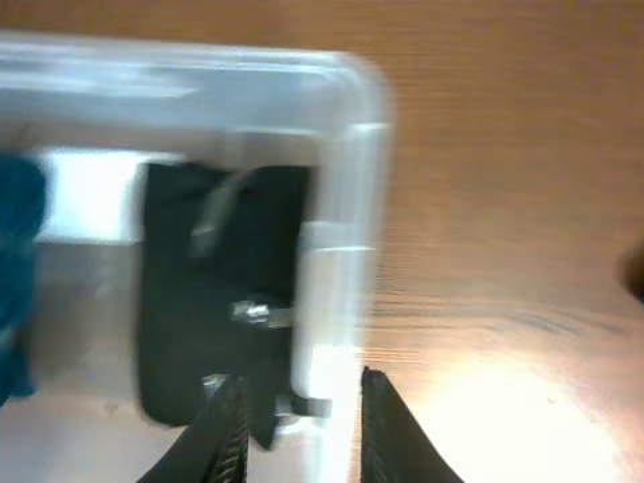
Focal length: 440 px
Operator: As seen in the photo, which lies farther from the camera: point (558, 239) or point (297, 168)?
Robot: point (558, 239)
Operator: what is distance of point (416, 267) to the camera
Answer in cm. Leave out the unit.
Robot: 35
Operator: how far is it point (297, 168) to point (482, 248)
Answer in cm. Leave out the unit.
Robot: 16
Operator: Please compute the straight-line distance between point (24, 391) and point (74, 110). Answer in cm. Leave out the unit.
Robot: 22
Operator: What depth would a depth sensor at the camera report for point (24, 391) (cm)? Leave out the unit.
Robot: 31
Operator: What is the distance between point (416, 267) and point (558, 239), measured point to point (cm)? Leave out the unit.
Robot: 11
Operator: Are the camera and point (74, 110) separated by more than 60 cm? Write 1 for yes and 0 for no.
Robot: 0
